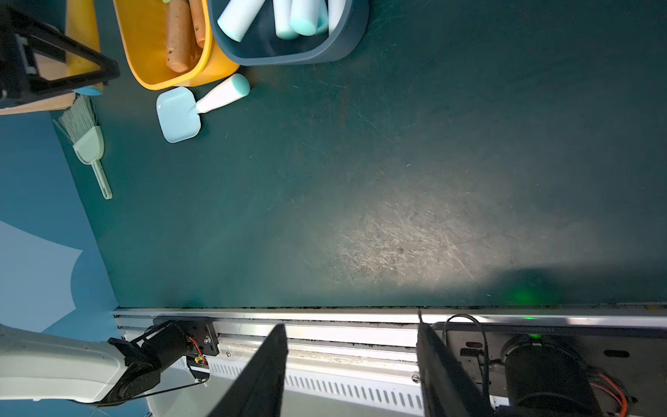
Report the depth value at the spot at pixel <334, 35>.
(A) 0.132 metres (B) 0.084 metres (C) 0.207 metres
C
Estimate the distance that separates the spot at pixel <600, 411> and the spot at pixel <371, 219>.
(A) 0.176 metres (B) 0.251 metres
B
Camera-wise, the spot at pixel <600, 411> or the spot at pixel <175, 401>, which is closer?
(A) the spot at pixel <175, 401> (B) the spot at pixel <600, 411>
B
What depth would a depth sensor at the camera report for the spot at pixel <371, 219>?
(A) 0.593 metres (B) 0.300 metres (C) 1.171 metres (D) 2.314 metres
B
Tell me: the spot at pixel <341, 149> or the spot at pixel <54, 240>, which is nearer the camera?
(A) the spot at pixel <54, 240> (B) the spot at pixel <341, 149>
B
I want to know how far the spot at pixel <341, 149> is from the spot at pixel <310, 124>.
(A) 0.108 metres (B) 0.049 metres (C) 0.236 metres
B
